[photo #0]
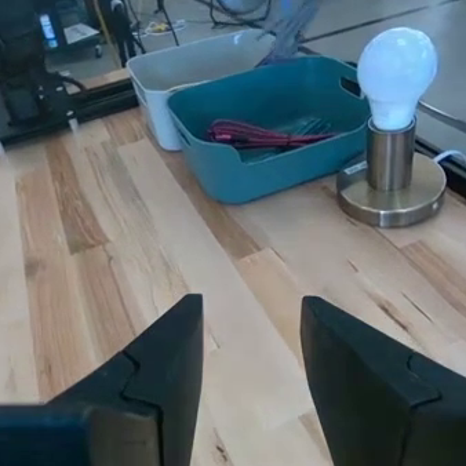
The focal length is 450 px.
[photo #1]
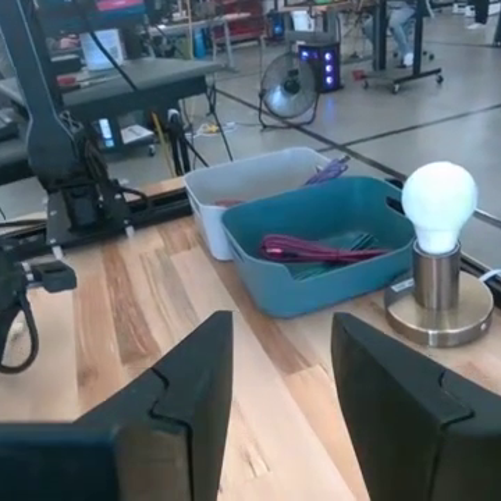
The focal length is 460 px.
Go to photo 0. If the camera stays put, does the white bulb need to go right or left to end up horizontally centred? Left
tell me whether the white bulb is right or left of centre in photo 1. Right
